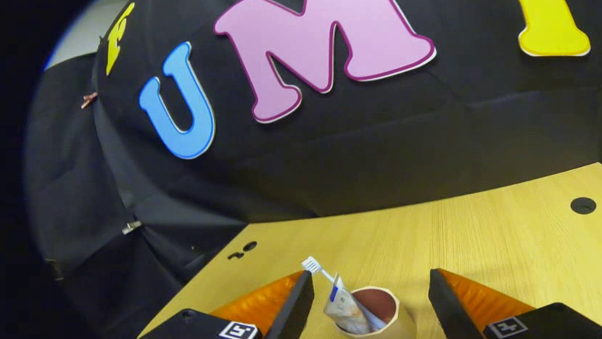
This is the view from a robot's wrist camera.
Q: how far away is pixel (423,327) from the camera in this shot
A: 20.2 centimetres
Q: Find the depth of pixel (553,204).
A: 21.9 centimetres
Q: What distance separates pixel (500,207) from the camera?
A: 31.2 centimetres
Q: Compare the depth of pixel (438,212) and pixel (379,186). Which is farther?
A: pixel (379,186)
